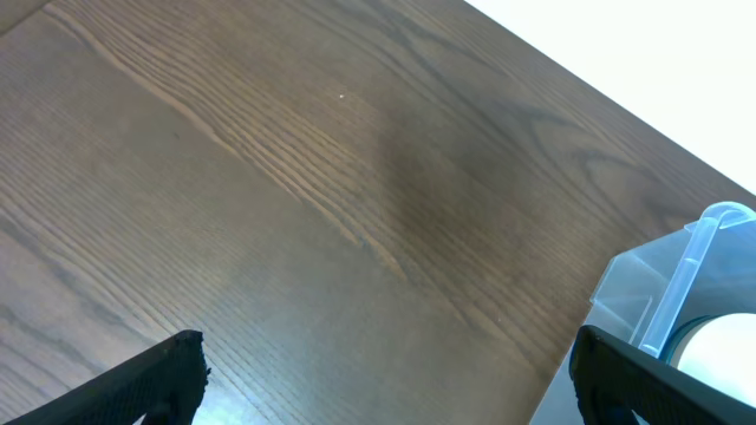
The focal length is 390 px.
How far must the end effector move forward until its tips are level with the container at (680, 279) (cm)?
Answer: 16.8 centimeters
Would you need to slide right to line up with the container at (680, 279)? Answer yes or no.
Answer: yes
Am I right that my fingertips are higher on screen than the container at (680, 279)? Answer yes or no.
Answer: no
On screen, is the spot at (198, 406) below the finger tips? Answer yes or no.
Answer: yes
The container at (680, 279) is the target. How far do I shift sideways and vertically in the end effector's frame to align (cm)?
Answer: right by 23.0 centimeters, then down by 10.0 centimeters
